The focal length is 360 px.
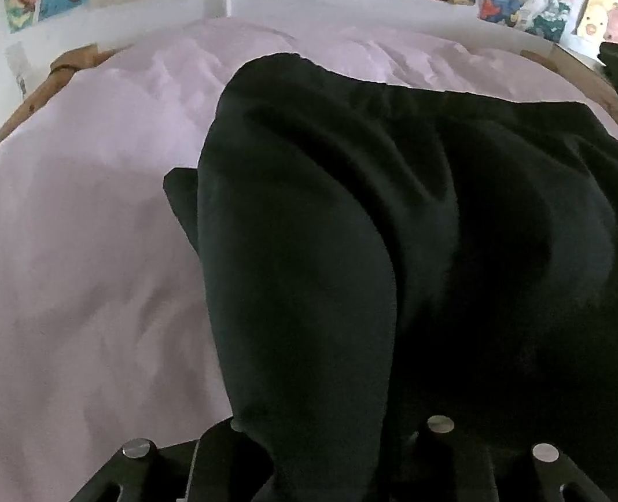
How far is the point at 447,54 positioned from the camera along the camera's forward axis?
59.3 cm

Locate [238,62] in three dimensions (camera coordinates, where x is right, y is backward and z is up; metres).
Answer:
(-0.104, -0.446, 0.266)

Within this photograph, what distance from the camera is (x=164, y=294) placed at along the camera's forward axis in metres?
0.22

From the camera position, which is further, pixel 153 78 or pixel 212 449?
pixel 153 78

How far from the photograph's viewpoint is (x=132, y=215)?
0.27 meters

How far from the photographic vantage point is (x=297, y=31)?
53.2cm

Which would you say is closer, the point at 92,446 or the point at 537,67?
the point at 92,446

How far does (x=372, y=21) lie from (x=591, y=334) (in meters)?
0.75

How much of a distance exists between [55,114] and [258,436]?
450 millimetres

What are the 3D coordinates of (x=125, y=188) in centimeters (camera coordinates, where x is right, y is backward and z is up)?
(-16.7, -28.7, 5.7)

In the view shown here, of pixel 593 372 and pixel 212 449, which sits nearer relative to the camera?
pixel 212 449

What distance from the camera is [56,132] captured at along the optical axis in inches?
12.18

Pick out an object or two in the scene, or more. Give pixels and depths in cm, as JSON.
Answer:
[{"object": "pale pink sheet", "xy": [48, 279], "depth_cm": 21.8}, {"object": "large black garment", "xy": [452, 250], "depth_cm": 13.2}]

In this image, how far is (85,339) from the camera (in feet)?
0.67

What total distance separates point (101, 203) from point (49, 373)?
0.15 meters

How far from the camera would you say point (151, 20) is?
0.58 m

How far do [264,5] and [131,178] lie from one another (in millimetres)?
536

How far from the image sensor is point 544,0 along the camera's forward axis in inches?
21.88
